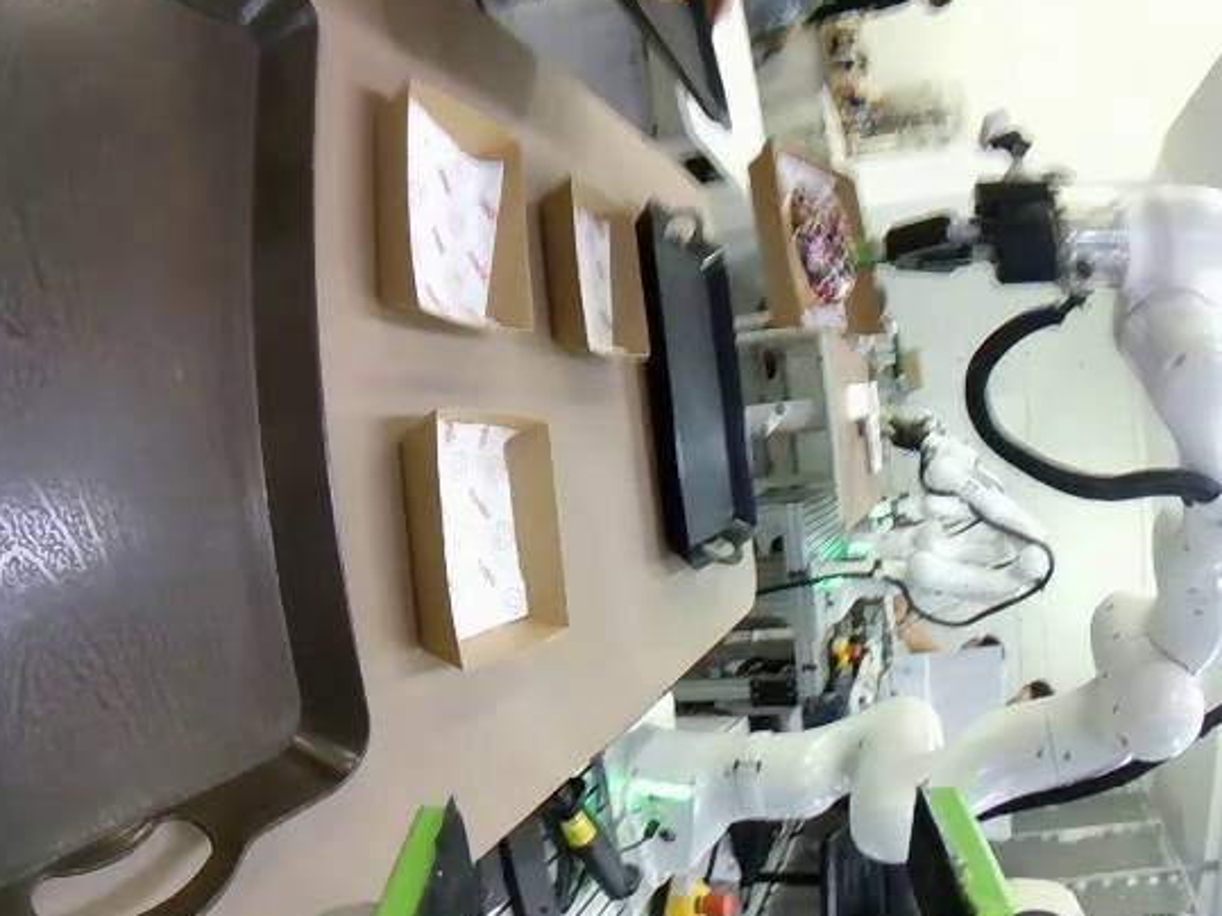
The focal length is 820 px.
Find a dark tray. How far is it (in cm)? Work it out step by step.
Location: (697, 363)
Endpoints: (674, 213), (714, 560)
Span in pixels = sqrt((714 - 674)**2 + (560 - 213)**2) = 349 px
Physical span ~ 40.2 cm
Depth = focal length * physical span / span in pixels = 820 * 40.2 / 349 = 94.5 cm
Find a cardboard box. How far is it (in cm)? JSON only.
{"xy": [574, 304], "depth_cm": 61.0}
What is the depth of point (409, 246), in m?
0.41
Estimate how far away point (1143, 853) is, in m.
4.25
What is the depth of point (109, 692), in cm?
23.9
